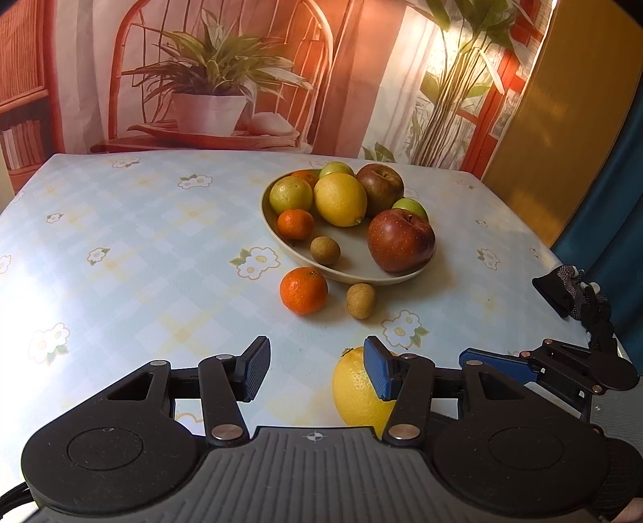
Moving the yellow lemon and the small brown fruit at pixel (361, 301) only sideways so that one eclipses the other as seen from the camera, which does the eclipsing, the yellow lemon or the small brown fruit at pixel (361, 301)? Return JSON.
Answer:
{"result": "the yellow lemon"}
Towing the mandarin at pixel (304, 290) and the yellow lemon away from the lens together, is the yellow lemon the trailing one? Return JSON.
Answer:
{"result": "yes"}
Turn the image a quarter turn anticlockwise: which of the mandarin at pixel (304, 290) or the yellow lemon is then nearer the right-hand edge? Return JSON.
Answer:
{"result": "the yellow lemon"}
